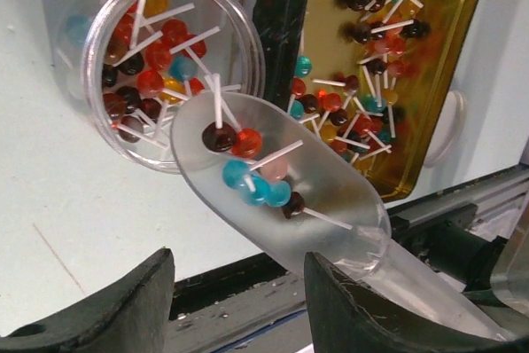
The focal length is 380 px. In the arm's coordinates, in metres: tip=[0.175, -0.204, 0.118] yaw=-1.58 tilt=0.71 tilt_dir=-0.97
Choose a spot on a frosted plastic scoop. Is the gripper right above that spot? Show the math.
Frosted plastic scoop: pixel (338, 192)
Going straight down, the gripper lands at: (130, 169)
Gap right in the picture: about 0.070 m
Gap up in the picture: about 0.005 m, after correcting for the viewing angle (in raw pixels, the point is below the landing spot)
Picture right, in the arm's axes = (cos(yaw), sin(yaw)) = (cos(-1.58), sin(-1.58)) = (-0.009, -1.000)
Picture up, in the arm's axes = (-sin(yaw), cos(yaw)) = (1.000, -0.009)
Move = gap right * picture right + gap up * picture up = 0.070 * (-0.009, -1.000) + 0.005 * (1.000, -0.009) = (0.004, -0.070) m
Goal = tip + move = (0.175, -0.204) + (0.004, -0.070) = (0.179, -0.274) m
Length of the move = sqrt(0.004^2 + (-0.070)^2) = 0.070 m
Lined up (within 0.02 m)? 0.070 >= 0.02, so no
